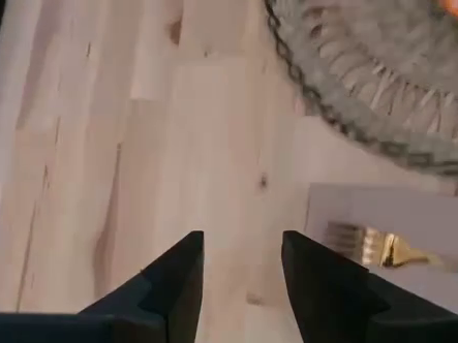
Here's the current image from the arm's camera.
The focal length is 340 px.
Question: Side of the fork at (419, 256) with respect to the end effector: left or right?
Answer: Should be right.

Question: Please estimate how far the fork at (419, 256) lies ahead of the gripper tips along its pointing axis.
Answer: Roughly 4.4 inches.

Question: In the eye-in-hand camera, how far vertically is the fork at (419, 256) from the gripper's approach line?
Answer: 2.9 inches down in the tool frame.

